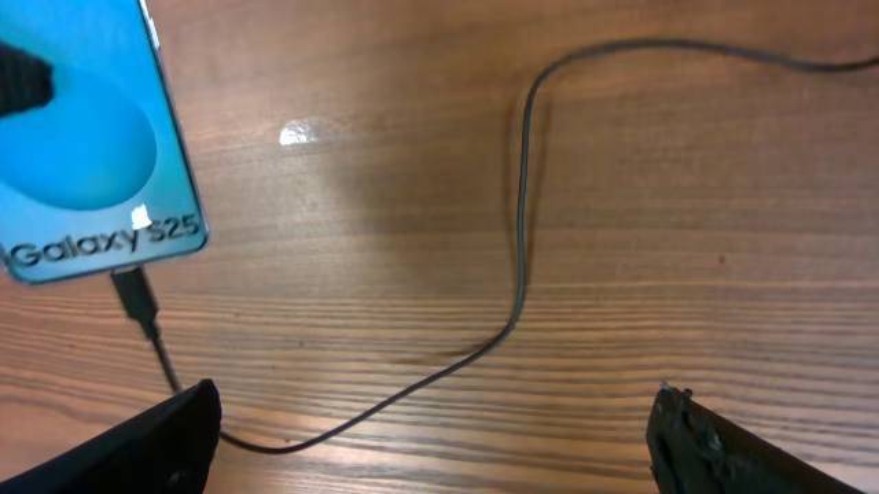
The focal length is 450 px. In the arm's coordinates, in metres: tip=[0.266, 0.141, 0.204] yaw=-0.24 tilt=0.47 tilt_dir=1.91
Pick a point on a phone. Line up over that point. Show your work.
Phone: at (102, 213)
Going straight down, the gripper lands at: (520, 285)
Offset right in the picture ~ -0.141 m
Offset up in the picture ~ 0.044 m
Picture right, in the arm's axes = (cos(yaw), sin(yaw)) = (cos(-0.24), sin(-0.24)) = (0.971, -0.238)
Picture up, in the arm's axes = (-sin(yaw), cos(yaw)) = (0.238, 0.971)
Move = offset right * picture right + offset up * picture up = -0.141 * (0.971, -0.238) + 0.044 * (0.238, 0.971) = (-0.126, 0.076) m
Target = tip + move = (0.266, 0.141) + (-0.126, 0.076) = (0.140, 0.217) m
Distance to move = sqrt((-0.126)**2 + 0.076**2) = 0.147 m
Lined up before moving (within 0.02 m)? 0.147 >= 0.02, so no
